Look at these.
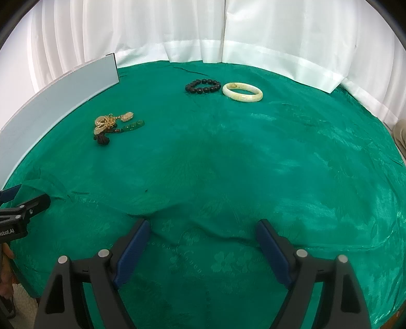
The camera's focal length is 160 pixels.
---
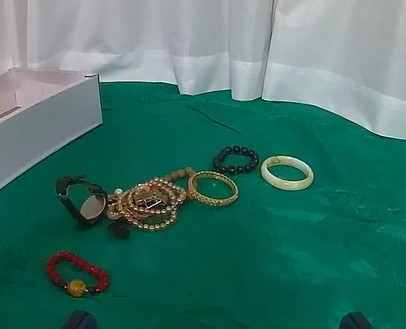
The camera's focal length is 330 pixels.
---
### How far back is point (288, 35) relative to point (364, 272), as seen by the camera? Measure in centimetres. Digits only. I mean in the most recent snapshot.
33

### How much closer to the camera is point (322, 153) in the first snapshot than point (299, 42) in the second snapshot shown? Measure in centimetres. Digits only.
49

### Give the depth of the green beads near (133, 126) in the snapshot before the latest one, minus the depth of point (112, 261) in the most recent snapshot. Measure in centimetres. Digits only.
-13

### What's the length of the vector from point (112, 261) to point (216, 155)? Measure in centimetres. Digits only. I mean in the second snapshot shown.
25

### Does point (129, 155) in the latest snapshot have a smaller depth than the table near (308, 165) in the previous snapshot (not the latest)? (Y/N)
N

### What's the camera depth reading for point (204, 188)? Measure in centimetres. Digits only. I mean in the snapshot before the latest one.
13

